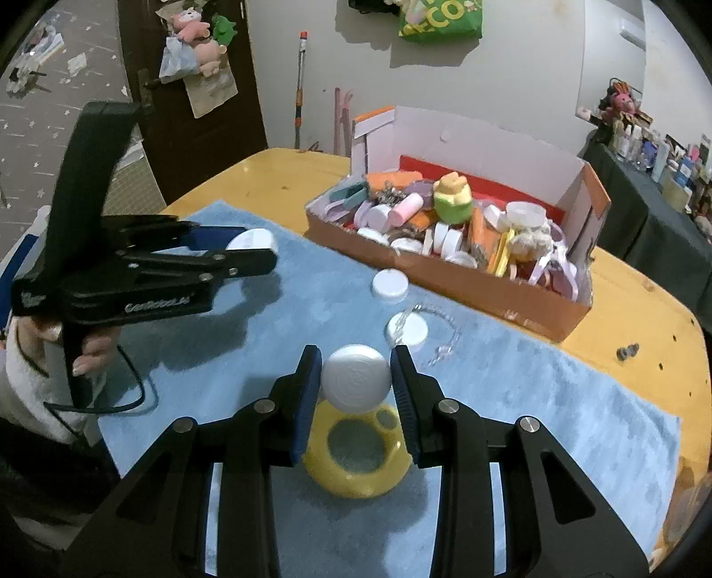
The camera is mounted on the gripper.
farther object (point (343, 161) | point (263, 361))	point (343, 161)
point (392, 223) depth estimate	244 millimeters
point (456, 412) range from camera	68 millimeters
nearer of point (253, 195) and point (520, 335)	point (520, 335)
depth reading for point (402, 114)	329 millimeters
